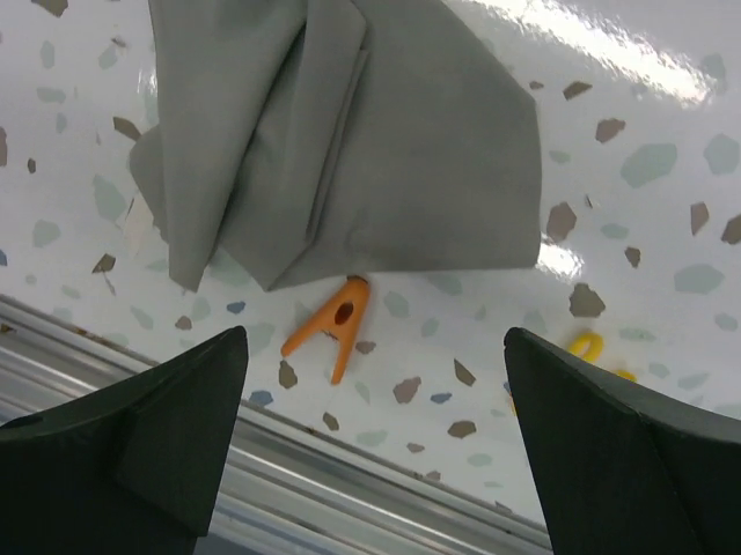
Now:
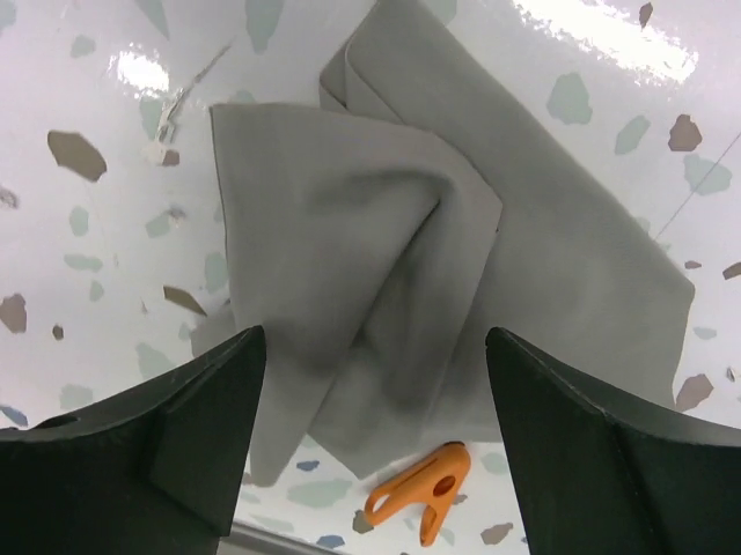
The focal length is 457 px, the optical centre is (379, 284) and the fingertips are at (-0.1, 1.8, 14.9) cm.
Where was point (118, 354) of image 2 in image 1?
[78, 187]
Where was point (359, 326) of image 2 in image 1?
[251, 133]
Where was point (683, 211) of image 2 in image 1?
[519, 32]
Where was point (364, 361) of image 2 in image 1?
[259, 163]
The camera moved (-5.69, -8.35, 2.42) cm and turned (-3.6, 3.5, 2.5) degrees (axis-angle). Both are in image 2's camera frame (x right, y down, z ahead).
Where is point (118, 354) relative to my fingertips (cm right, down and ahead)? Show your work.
Match in image 1: (78, 187)
Lens distortion: small
With the camera's turn undone = (78, 187) rotated by (3.6, -3.5, -2.5) degrees = (26, 166)
Disparity in y = 166 - 354 = -188 px
Pixels from centre = 166 - 284 = -118 px
Depth = (focal length · move down - pixels from centre · move ahead) / disparity = (457 · (-8.35) - (-118) · 2.42) / (-188) = (-3815.95 - (-285.56)) / (-188) = -3530.39 / (-188) = 18.8 cm
Right of the camera ≈ -10.9 cm
Down from the camera ≈ 2.9 cm
Offset = (right, down, depth) - fingertips = (-10.9, 2.9, 18.8) - (-0.1, 1.8, 14.9) = (-10.8, 1.1, 3.9) cm
Between the fingers? no
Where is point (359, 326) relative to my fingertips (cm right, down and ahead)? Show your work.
Match in image 1: (251, 133)
Lens distortion: small
With the camera's turn undone = (251, 133) rotated by (3.6, -3.5, -2.5) degrees = (210, 104)
Disparity in y = 104 - 326 = -222 px
Pixels from centre = 104 - 284 = -180 px
Depth = (focal length · move down - pixels from centre · move ahead) / disparity = (457 · (-8.35) - (-180) · 2.42) / (-222) = (-3815.95 - (-435.6)) / (-222) = -3380.35 / (-222) = 15.2 cm
Right of the camera = (x - centre x) · depth / focal length = (359 - 379) · 15.2 / 457 = -0.7 cm
Down from the camera = (y - centre y) · depth / focal length = (326 - 284) · 15.2 / 457 = 1.4 cm
Offset = (right, down, depth) - fingertips = (-0.7, 1.4, 15.2) - (-0.1, 1.8, 14.9) = (-0.6, -0.4, 0.3) cm
Between the fingers? yes
